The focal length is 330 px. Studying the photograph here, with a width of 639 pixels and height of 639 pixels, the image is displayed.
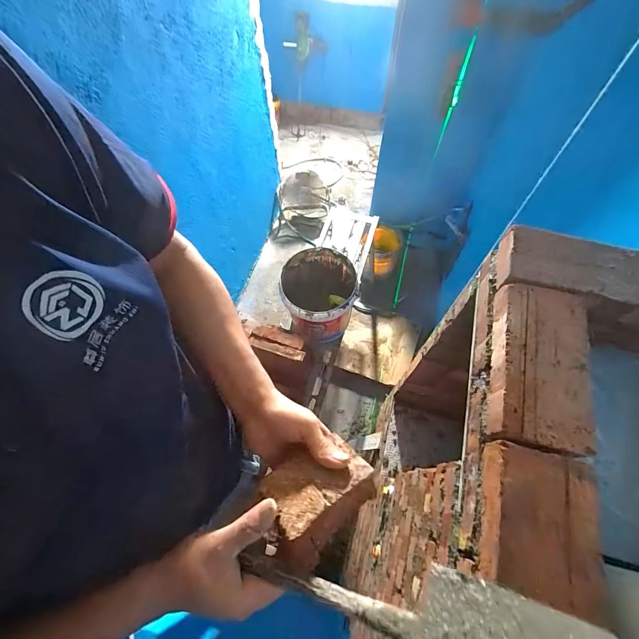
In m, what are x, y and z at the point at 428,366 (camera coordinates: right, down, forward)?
(0.356, 0.154, 1.077)

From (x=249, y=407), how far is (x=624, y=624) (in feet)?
1.547

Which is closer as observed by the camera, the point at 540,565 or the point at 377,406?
the point at 540,565

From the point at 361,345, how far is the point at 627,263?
5.791ft

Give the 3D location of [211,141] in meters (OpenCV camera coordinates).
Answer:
(-0.531, -0.876, 1.625)

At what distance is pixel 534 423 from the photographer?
388 mm

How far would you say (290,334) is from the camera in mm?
1248

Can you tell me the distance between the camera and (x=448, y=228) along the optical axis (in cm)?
237.8

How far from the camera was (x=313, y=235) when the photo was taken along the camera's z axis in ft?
9.148

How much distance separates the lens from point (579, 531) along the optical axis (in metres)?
0.342

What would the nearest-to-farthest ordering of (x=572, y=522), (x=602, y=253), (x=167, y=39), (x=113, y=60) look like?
(x=572, y=522), (x=602, y=253), (x=113, y=60), (x=167, y=39)

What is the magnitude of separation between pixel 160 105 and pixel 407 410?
1483mm

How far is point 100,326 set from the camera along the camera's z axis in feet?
0.782

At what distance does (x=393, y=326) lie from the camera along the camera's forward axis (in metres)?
2.339

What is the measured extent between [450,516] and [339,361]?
1.736 meters

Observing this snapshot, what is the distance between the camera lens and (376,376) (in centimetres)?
217.3

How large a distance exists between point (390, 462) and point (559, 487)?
0.979 meters

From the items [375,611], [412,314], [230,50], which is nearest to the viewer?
[375,611]

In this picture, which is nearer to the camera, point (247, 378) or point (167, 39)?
point (247, 378)

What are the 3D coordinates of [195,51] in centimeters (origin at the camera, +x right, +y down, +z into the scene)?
(-51.4, -111.0, 137.0)

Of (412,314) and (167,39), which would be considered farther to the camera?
(412,314)

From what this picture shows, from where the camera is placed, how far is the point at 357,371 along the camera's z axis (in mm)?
2197

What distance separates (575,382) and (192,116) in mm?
1626
